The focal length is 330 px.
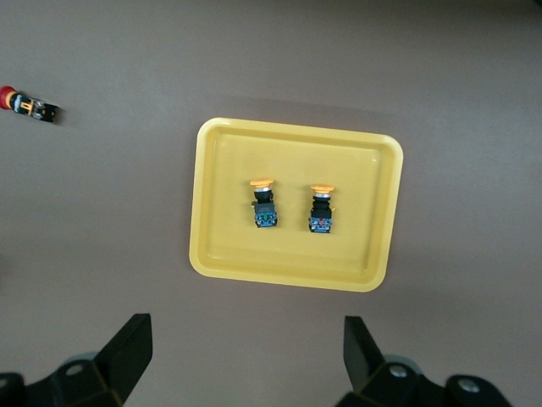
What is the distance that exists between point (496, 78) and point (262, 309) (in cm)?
55.4

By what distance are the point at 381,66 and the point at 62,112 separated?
1.770 ft

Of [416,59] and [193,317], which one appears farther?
[193,317]

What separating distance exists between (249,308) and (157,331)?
0.583ft

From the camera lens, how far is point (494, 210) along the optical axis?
0.560 metres

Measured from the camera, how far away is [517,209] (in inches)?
21.99

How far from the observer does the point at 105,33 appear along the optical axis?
0.533 meters

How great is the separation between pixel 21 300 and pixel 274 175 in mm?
520

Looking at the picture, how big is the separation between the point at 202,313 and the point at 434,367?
437 millimetres

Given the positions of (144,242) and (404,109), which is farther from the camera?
(144,242)

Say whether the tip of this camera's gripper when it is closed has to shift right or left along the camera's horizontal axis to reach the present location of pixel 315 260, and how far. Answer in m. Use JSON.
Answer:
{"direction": "right", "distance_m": 0.085}

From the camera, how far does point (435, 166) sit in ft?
1.810

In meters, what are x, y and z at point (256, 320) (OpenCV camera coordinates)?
(-0.031, 0.209, 0.595)

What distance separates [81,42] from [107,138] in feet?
0.523

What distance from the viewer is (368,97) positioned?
540mm

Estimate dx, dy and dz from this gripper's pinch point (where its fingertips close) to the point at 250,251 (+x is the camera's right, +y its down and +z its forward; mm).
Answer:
(-30, 22, 415)

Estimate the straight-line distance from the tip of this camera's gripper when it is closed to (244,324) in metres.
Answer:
0.462

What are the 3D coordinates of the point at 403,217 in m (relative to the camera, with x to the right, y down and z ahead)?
(0.225, 0.022, 0.565)

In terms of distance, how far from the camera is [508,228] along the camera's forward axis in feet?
1.847

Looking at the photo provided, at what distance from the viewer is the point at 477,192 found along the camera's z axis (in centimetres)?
55.6

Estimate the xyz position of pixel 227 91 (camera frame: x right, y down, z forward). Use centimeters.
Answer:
(-7.6, -18.8, 54.3)

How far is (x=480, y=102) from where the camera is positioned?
0.536m

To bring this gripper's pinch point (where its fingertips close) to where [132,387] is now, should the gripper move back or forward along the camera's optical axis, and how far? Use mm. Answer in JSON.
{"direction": "back", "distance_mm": 33}

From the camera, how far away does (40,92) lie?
0.547m

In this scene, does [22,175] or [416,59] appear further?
[22,175]
